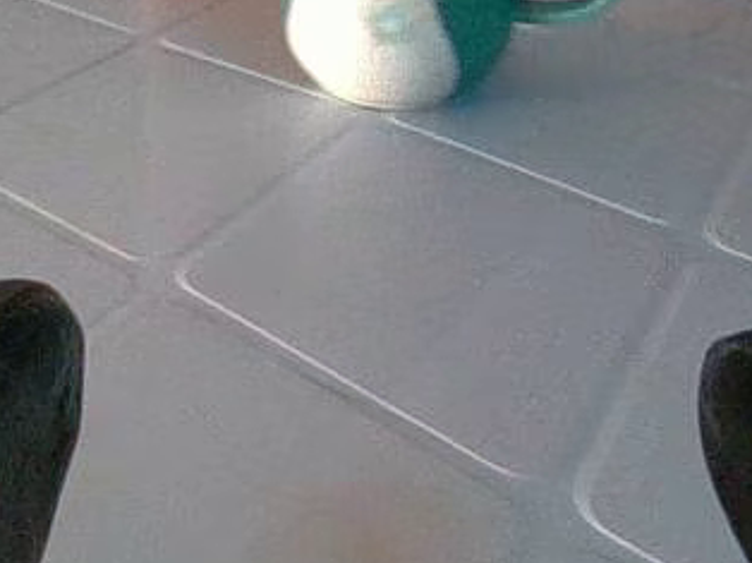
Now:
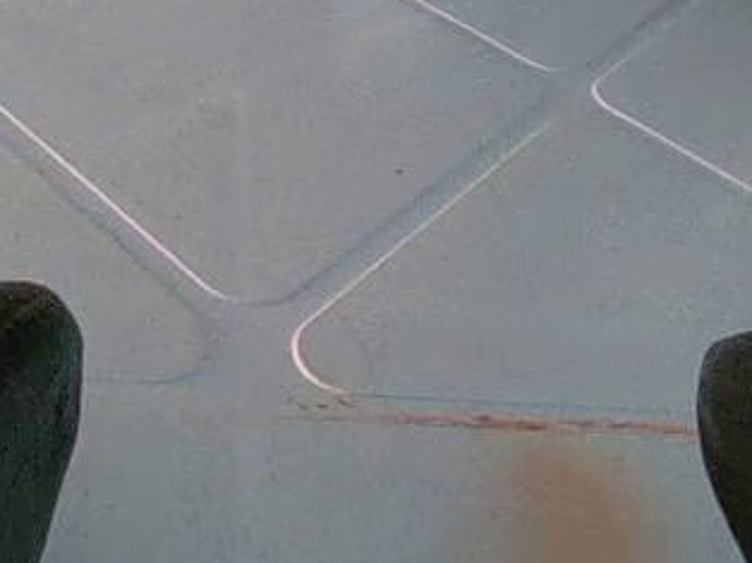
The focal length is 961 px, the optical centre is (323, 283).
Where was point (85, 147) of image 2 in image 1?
out of view
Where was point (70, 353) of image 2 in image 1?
on the gripper
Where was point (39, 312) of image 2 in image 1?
on the gripper
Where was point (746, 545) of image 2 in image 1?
on the gripper
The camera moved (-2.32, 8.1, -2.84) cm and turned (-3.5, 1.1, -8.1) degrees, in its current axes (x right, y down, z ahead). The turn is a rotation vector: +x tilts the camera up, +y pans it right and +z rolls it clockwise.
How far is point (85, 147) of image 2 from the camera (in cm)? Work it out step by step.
Match in image 1: out of view, so can't triangulate
Depth by eye: about 17.2 cm
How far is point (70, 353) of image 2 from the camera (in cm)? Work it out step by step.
Match in image 1: it moves with the camera, so can't triangulate
Depth by eye: about 9.8 cm
